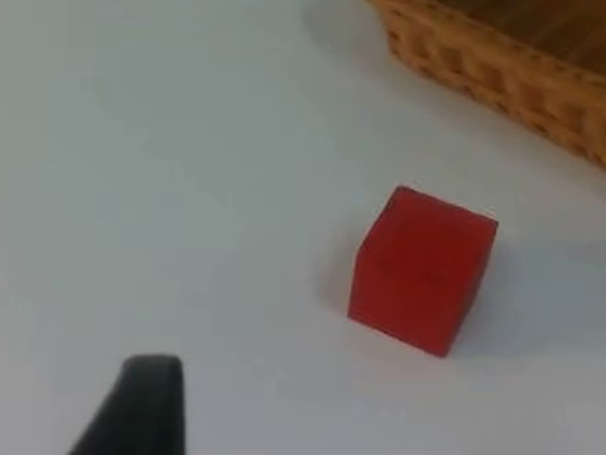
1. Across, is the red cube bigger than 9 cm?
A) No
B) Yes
A)
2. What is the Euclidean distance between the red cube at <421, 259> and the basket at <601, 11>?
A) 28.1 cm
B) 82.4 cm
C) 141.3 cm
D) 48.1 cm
A)
